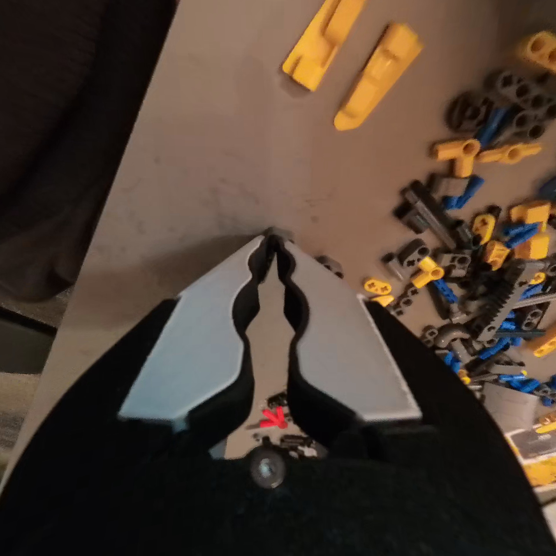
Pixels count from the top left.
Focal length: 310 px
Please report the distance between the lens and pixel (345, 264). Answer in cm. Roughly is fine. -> 18
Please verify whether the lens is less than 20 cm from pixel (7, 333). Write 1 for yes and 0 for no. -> 0
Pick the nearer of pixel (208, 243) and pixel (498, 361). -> pixel (208, 243)
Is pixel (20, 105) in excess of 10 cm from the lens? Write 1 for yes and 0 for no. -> 1
